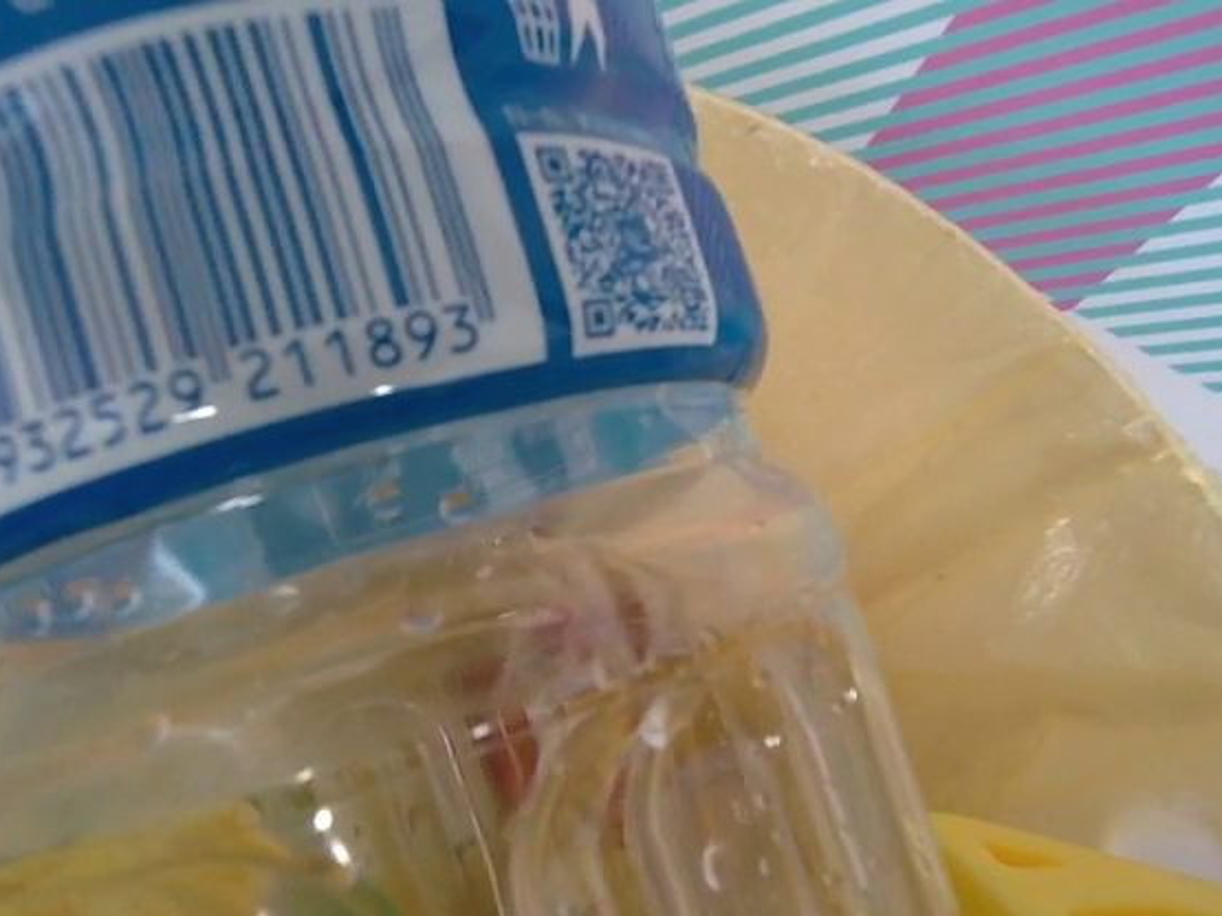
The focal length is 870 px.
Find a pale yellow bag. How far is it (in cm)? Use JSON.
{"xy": [1077, 611], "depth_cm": 19.4}
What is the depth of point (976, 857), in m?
0.08
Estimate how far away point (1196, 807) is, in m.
0.17
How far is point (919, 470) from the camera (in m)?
0.22
